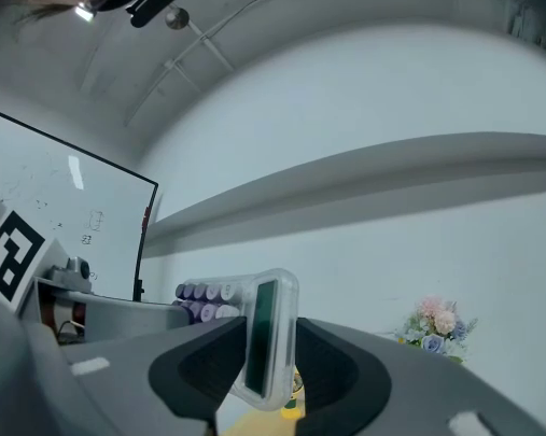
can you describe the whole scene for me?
a dark gripper is holding a clear plastic case with a dark green panel and rows of purple and white round pieces behind it, in a room with plain white walls. there's a whiteboard with some faint marks on the left, next to a black and white square marker, and a bunch of pink, blue and white flowers on the right. the view tilts upward, so part of the ceiling shows too.
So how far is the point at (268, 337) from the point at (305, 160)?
Taking depth into account, the point at (268, 337) and the point at (305, 160) are 458 mm apart.
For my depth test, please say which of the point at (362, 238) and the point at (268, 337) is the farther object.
Between the point at (362, 238) and the point at (268, 337), the more distant from the lens is the point at (362, 238).
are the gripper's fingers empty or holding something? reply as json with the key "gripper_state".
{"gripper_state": "holding something"}
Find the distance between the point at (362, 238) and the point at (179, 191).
The straight-line distance between the point at (362, 238) and the point at (179, 191) is 854 mm.
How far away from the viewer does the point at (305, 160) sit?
The distance between the lens and the point at (305, 160) is 463 mm.
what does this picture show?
it's a wide-angle, upward-tilted view of a gripper with a clear plastic case between its dark fingers, with a whiteboard and some flowers in a white room.
